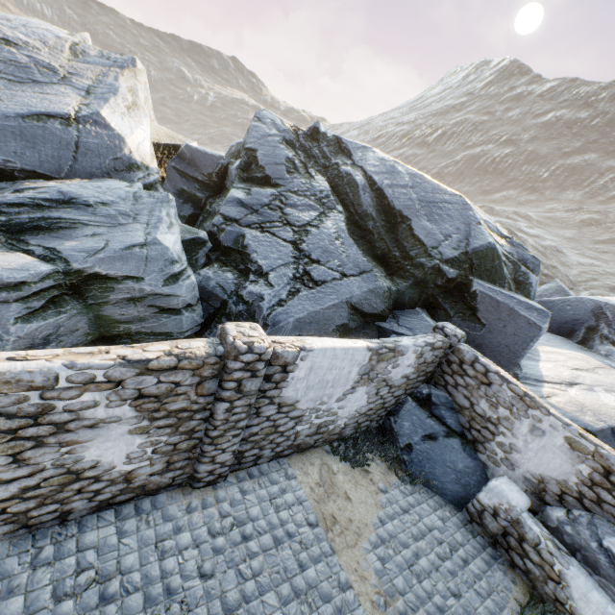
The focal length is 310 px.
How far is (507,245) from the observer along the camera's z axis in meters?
12.8

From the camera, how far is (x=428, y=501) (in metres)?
7.14

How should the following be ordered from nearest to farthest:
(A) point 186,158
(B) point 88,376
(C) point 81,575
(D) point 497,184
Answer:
(B) point 88,376 < (C) point 81,575 < (A) point 186,158 < (D) point 497,184

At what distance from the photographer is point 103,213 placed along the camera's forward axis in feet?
26.0

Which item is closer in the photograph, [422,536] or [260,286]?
[422,536]

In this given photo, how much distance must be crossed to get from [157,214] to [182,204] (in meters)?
6.53

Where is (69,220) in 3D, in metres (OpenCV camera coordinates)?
(-5.77, -2.11, 7.46)

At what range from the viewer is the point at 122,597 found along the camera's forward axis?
13.5 ft

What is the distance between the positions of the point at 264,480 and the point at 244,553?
132 cm

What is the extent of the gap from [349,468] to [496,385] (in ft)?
13.1

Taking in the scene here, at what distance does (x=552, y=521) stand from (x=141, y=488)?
7.99m

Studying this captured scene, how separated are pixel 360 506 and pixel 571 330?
1307cm

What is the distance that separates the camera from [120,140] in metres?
10.4

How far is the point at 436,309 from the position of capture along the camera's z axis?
10.5 m

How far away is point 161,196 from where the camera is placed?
9367 mm

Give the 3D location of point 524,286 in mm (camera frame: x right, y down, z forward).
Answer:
(9199, -877, 13055)

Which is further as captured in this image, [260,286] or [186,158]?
[186,158]

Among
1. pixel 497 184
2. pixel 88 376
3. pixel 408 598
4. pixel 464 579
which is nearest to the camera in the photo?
pixel 88 376

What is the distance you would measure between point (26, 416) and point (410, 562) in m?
6.66

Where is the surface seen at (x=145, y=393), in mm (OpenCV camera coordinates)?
(-2162, 1148, 4105)

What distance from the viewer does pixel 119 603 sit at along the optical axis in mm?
3977

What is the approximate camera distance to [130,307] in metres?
7.35

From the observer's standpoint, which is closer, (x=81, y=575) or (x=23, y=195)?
(x=81, y=575)
